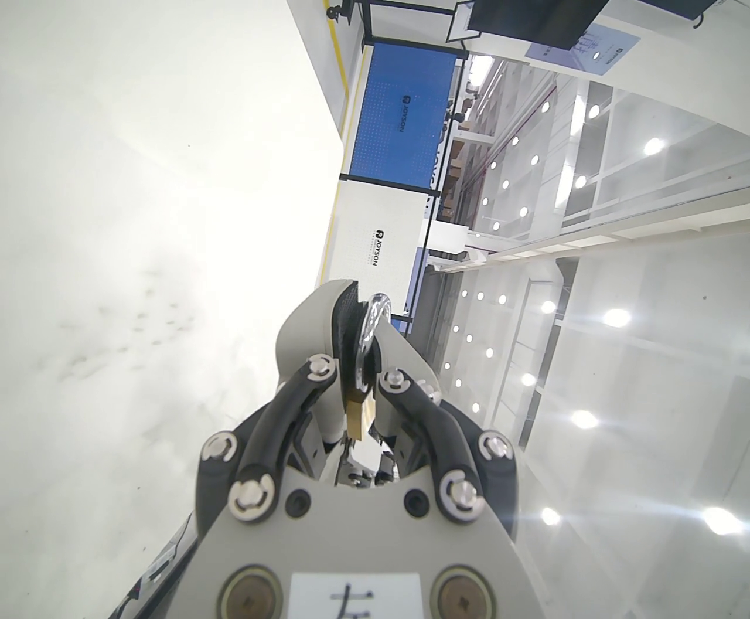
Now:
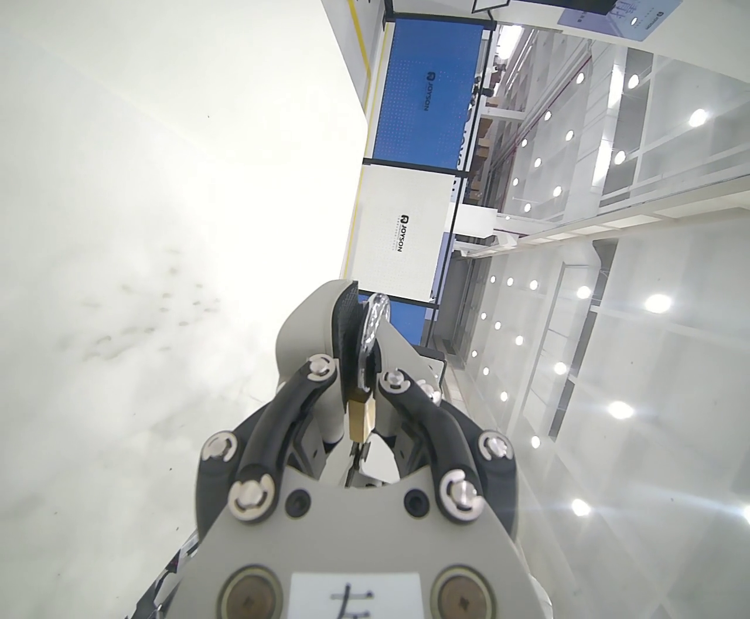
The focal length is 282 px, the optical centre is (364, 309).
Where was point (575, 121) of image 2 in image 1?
[540, 147]
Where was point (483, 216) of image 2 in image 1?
[455, 232]
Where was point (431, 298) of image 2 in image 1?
[405, 311]
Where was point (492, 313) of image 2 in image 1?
[464, 326]
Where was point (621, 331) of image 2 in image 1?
[583, 344]
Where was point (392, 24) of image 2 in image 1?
[371, 48]
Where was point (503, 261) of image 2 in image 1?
[474, 276]
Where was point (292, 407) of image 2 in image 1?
on the gripper
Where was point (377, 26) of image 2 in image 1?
[356, 48]
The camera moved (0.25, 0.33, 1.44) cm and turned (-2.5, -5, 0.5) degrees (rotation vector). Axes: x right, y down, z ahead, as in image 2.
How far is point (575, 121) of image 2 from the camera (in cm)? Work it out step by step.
Match in image 1: (540, 147)
Lens distortion: too large to triangulate
Depth by eye: about 449.0 cm
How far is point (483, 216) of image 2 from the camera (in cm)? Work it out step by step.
Match in image 1: (455, 232)
Lens distortion: small
Without the rotation = (455, 232) rotated by (2.5, 5, -0.5) degrees = (484, 215)
Parallax in x = 484 - 483 = 1 px, too small to triangulate
Depth by eye: about 533.4 cm
